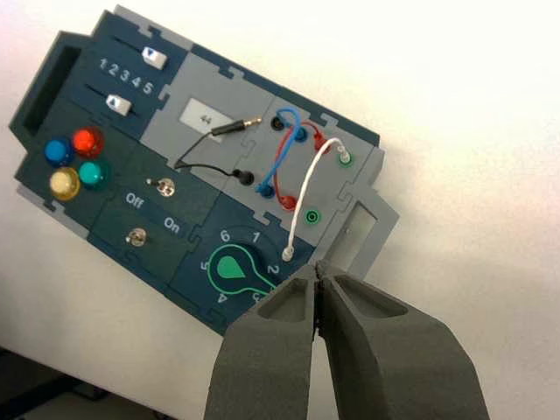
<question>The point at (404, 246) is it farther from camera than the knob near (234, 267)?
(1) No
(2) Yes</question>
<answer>2</answer>
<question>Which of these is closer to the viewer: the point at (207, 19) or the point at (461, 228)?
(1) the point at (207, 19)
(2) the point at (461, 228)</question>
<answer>2</answer>
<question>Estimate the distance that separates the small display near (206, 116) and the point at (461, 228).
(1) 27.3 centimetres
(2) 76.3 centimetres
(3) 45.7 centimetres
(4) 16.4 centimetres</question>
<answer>1</answer>
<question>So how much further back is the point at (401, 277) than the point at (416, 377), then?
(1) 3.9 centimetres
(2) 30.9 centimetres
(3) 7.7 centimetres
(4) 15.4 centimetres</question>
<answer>2</answer>
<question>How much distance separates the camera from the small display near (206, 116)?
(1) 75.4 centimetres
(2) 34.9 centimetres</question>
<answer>2</answer>
